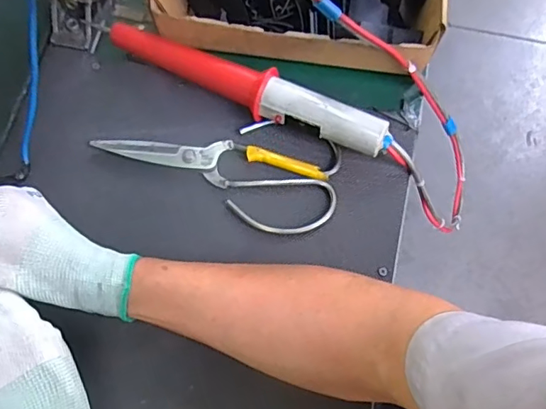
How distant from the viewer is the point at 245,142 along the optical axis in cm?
44.8

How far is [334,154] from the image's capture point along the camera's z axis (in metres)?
0.45

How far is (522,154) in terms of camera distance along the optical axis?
4.416 feet

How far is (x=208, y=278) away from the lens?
34.6 centimetres

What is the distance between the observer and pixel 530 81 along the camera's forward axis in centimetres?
144.5

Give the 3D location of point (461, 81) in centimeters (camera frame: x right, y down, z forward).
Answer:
(51.2, -32.6, 142.6)

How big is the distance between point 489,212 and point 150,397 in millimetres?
1110

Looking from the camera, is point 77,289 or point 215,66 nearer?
point 77,289

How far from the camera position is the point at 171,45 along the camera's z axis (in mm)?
456

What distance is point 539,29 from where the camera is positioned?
155.7 centimetres

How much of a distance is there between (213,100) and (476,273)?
0.95 m

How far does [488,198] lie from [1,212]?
118.7 cm

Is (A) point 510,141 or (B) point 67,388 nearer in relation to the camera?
(B) point 67,388

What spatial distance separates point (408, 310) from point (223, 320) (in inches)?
4.89

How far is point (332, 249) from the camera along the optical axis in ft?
1.38

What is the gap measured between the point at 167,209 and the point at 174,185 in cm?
2.2

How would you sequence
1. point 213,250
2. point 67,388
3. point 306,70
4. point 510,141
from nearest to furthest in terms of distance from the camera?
point 67,388 < point 213,250 < point 306,70 < point 510,141

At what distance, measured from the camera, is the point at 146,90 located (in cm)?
47.6

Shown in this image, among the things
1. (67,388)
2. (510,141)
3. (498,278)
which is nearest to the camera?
(67,388)

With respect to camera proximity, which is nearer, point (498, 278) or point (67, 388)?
point (67, 388)

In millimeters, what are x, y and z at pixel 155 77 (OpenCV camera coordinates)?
(-105, -111, 480)

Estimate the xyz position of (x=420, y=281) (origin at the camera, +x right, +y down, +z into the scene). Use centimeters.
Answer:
(34.6, 18.2, 116.6)

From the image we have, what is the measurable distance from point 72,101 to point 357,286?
0.993 ft
